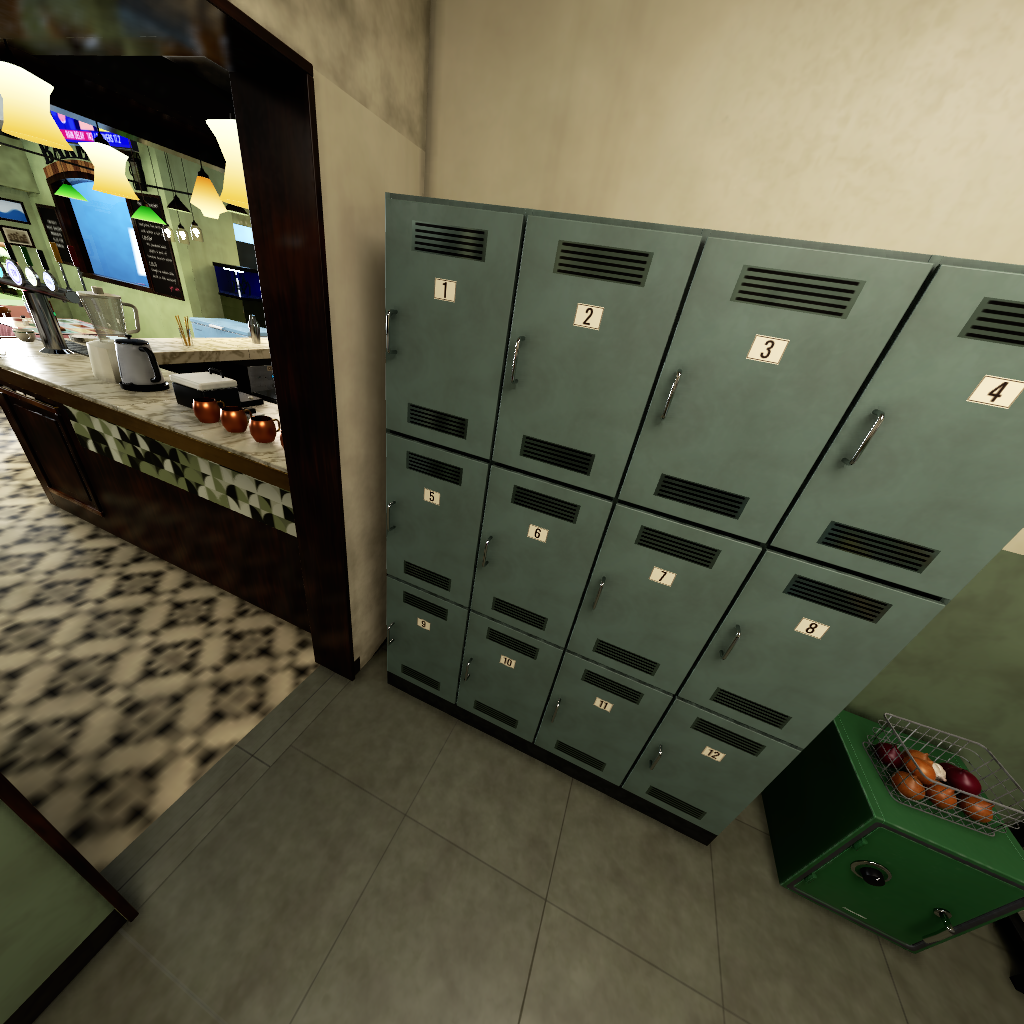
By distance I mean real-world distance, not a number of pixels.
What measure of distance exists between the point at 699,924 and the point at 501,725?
882 millimetres

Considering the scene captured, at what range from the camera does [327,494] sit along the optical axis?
4.233 ft

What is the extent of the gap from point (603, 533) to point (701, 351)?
0.50 m

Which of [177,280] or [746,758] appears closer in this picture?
[746,758]

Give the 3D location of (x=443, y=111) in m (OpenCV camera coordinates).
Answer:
(-0.207, -1.209, 1.109)

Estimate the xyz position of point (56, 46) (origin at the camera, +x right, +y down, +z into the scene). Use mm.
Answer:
(-1902, -1944, 1534)

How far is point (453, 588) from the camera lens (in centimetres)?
132.4

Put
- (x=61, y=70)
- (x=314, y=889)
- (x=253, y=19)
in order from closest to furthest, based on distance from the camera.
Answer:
(x=253, y=19), (x=314, y=889), (x=61, y=70)

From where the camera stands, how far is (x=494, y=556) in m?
1.20

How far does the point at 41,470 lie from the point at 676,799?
3.94 meters

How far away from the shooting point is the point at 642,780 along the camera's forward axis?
1.37 m

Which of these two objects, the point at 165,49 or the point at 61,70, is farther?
the point at 61,70

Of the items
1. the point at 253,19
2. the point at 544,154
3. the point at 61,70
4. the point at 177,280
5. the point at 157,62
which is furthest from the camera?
the point at 177,280

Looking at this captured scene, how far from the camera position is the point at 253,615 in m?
2.00

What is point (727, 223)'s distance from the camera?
982 millimetres

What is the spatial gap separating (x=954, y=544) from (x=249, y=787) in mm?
2169

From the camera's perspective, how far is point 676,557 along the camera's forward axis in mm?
971

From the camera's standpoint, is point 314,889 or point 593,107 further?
point 314,889

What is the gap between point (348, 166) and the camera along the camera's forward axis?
0.95 m

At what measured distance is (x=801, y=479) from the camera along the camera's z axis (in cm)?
79.7

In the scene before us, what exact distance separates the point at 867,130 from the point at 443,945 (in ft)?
7.87

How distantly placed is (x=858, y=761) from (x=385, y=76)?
2.49m

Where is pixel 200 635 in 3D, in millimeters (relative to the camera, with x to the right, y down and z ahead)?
(-1561, 619, 1841)
